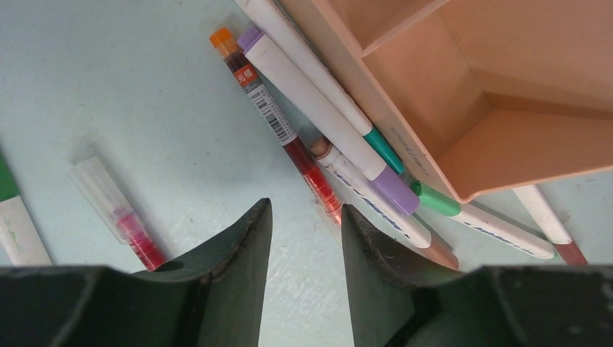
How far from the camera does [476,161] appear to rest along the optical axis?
0.509 ft

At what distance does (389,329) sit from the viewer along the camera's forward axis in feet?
0.203

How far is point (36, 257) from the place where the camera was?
144 mm

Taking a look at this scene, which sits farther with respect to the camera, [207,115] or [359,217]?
[207,115]

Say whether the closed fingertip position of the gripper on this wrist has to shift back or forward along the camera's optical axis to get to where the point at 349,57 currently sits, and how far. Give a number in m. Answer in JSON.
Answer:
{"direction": "back", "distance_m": 0.030}

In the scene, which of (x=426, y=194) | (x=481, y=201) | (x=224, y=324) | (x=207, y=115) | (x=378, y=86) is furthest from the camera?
(x=481, y=201)

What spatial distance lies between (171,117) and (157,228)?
0.057 m

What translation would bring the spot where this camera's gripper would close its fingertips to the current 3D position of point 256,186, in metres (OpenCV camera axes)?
(-0.026, -0.012, 0.014)

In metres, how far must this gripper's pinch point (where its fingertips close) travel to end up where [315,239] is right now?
0.036

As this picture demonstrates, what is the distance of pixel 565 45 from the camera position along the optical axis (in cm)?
11.3

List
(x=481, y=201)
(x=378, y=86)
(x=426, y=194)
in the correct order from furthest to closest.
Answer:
1. (x=481, y=201)
2. (x=426, y=194)
3. (x=378, y=86)

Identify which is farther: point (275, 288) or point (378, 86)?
point (275, 288)

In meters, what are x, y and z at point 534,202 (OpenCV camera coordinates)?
(0.142, 0.017, 0.194)

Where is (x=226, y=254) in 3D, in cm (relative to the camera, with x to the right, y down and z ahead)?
(-2.3, 2.2, 8.7)

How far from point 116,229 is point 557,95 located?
20.8 centimetres

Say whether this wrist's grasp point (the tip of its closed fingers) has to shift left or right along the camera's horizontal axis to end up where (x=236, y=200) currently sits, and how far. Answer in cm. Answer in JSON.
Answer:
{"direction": "left", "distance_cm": 3.6}

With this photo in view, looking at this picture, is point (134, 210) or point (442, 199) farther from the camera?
point (442, 199)

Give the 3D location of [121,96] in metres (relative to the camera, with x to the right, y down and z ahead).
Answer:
(-0.084, -0.035, 0.139)

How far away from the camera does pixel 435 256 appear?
0.189m

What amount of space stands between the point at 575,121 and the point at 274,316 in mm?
182

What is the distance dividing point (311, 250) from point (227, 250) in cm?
9.7

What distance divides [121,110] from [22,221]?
0.219 feet

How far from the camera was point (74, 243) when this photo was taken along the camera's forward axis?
0.499 ft

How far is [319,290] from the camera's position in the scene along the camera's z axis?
190mm

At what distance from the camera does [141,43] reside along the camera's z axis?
135mm

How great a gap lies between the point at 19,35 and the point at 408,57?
17.3 cm

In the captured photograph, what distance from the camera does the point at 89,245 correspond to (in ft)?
0.505
